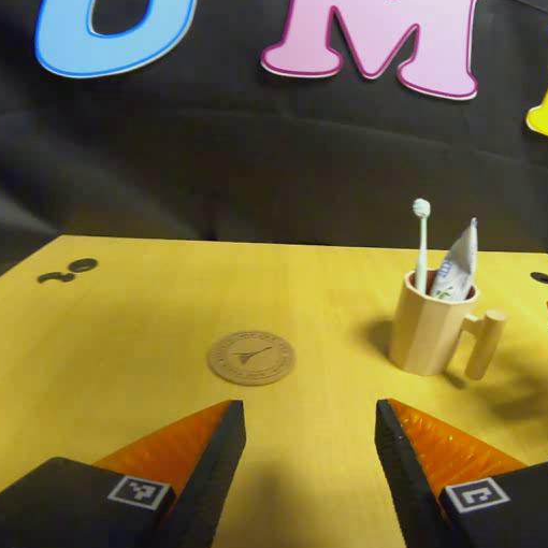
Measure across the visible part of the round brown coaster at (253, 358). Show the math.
Physical span ≈ 9.0 cm
Edge pixels: (206, 358), (296, 358)
Span in pixels = 296 − 206 = 90 px
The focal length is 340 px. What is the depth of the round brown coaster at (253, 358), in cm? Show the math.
Distance = focal length × physical span / span in pixels = 340 × 9.0 / 90 = 34.0 cm
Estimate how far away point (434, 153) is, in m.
0.53
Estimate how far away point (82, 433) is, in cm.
19.7
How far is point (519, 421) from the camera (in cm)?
25.0
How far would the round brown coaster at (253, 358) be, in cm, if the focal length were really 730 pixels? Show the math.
Distance = focal length × physical span / span in pixels = 730 × 9.0 / 90 = 73.0 cm
